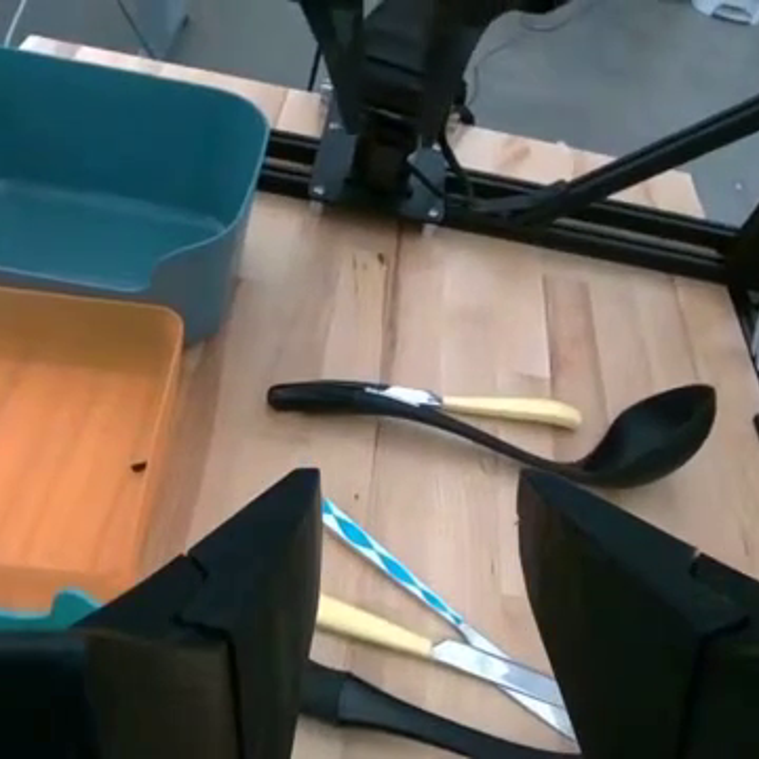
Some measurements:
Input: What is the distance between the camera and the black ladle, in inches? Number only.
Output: 19.0
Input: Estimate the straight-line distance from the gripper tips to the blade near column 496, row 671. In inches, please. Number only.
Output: 13.5
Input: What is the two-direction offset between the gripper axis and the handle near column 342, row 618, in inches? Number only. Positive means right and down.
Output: [-0.8, 8.4]
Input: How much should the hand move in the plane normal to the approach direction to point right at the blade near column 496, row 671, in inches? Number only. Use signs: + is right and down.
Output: [2.8, 9.6]
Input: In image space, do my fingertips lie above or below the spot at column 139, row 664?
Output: above
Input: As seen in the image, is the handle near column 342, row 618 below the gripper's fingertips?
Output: yes
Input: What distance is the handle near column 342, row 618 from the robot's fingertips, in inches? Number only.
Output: 12.6
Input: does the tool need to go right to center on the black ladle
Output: yes
